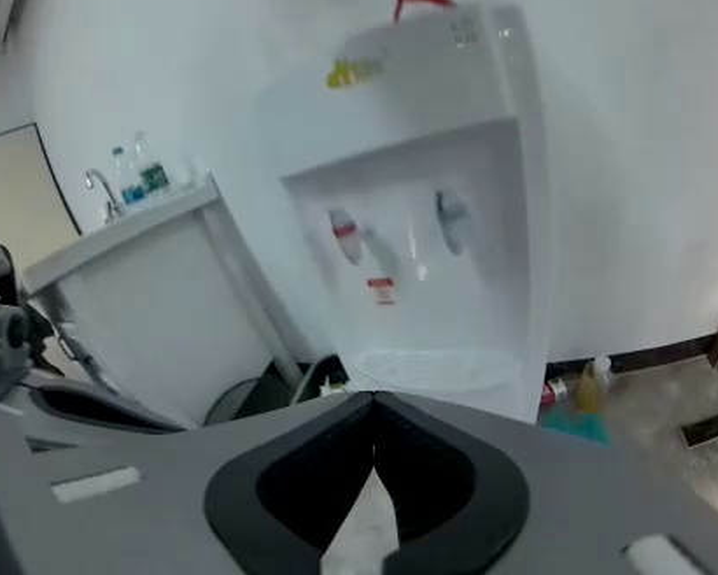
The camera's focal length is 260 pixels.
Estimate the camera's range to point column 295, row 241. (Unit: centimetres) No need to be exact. I'd estimate 31 centimetres.
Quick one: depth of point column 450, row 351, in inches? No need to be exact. The depth is 13 inches.
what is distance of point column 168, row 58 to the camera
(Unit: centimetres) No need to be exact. It's 42 centimetres away.
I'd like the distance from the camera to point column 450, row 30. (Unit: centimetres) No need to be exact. Roughly 14 centimetres from the viewpoint.
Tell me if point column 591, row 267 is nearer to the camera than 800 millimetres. yep
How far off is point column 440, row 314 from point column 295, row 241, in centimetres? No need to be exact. approx 20 centimetres
